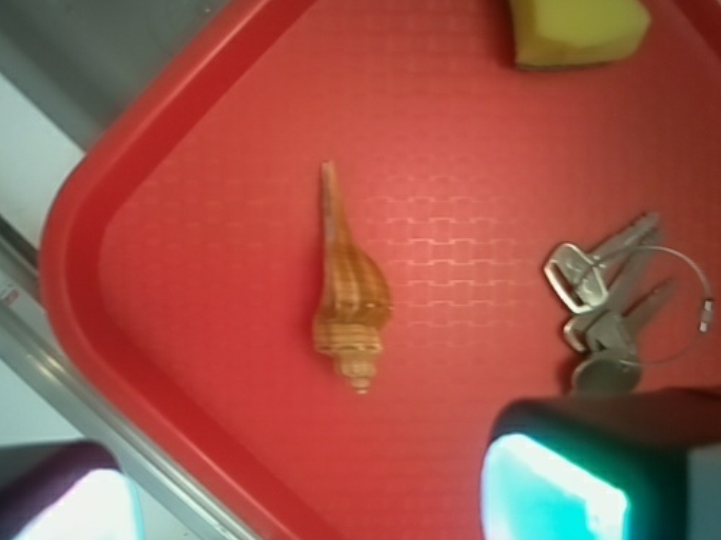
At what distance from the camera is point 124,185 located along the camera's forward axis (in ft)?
0.546

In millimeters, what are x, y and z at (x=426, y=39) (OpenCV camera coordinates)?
(25, -86, 183)

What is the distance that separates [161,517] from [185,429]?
1.81 inches

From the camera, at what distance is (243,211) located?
0.176m

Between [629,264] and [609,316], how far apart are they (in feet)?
0.075

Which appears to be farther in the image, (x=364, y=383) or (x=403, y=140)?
(x=403, y=140)

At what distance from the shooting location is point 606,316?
7.31 inches

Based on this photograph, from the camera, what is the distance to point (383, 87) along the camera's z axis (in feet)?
0.594

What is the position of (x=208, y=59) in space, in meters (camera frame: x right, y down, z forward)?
(-0.051, -0.072, 0.161)

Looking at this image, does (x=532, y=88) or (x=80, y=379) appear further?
(x=532, y=88)

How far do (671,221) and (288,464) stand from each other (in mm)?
181

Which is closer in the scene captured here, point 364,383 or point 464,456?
point 364,383

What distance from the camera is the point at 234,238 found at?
176 millimetres

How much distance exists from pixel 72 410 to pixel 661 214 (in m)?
0.242

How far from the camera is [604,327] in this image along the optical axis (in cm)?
18.5

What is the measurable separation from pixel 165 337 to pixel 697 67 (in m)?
0.239

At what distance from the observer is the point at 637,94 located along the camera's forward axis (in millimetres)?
193

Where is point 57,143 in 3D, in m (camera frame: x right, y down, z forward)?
(-0.115, -0.049, 0.172)

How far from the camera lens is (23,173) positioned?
0.170 metres

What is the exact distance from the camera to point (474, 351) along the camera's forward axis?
0.612 feet

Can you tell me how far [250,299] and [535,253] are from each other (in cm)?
11.0
